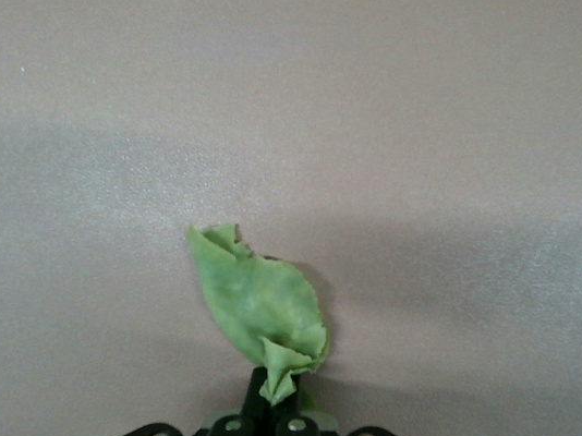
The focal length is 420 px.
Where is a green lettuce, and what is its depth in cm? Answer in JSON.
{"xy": [261, 301], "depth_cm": 15.4}
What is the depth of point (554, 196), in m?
0.151
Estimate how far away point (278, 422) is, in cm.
12.1
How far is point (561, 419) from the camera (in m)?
0.154
